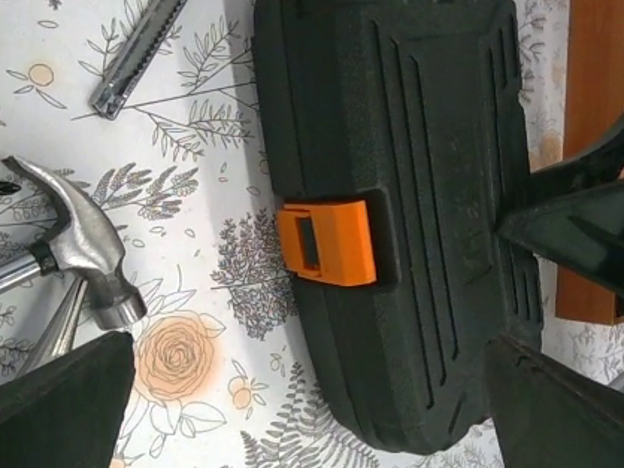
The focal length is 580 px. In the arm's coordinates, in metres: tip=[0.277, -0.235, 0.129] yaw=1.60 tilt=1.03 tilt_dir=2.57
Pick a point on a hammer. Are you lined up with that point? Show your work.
Hammer: pixel (82, 246)
Where the gripper would land, going straight down: (128, 300)
Error right in the picture ≈ -0.016 m
Error up in the picture ≈ 0.021 m
Picture right, in the arm's axes = (cos(yaw), sin(yaw)) = (cos(1.60), sin(1.60)) = (-0.029, 1.000)
Picture up, in the arm's axes = (-sin(yaw), cos(yaw)) = (-1.000, -0.029)
Move = error right × picture right + error up × picture up = -0.016 × (-0.029, 1.000) + 0.021 × (-1.000, -0.029) = (-0.021, -0.017) m
New position = tip + move = (0.277, -0.235) + (-0.021, -0.017) = (0.256, -0.252) m
Length of the move = √((-0.021)² + (-0.017)²) = 0.027 m
Lined up (within 0.02 m)? 0.027 ≥ 0.02, so no
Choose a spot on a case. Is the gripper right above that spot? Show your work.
Case: pixel (387, 35)
Where the gripper would land, going straight down: (128, 300)
Error right in the picture ≈ 0.091 m
Error up in the picture ≈ 0.107 m
Picture right, in the arm's axes = (cos(yaw), sin(yaw)) = (cos(1.60), sin(1.60)) = (-0.029, 1.000)
Picture up, in the arm's axes = (-sin(yaw), cos(yaw)) = (-1.000, -0.029)
Move = error right × picture right + error up × picture up = 0.091 × (-0.029, 1.000) + 0.107 × (-1.000, -0.029) = (-0.110, 0.088) m
New position = tip + move = (0.277, -0.235) + (-0.110, 0.088) = (0.167, -0.147) m
Length of the move = √((-0.110)² + 0.088²) = 0.141 m
Lined up (within 0.02 m)? 0.141 ≥ 0.02, so no
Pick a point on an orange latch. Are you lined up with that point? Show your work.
Orange latch: pixel (324, 236)
Where the gripper would land, going straight down: (128, 300)
Error right in the picture ≈ 0.079 m
Error up in the picture ≈ 0.024 m
Picture right, in the arm's axes = (cos(yaw), sin(yaw)) = (cos(1.60), sin(1.60)) = (-0.029, 1.000)
Picture up, in the arm's axes = (-sin(yaw), cos(yaw)) = (-1.000, -0.029)
Move = error right × picture right + error up × picture up = 0.079 × (-0.029, 1.000) + 0.024 × (-1.000, -0.029) = (-0.026, 0.078) m
New position = tip + move = (0.277, -0.235) + (-0.026, 0.078) = (0.251, -0.157) m
Length of the move = √((-0.026)² + 0.078²) = 0.082 m
Lined up (within 0.02 m)? 0.082 ≥ 0.02, so no
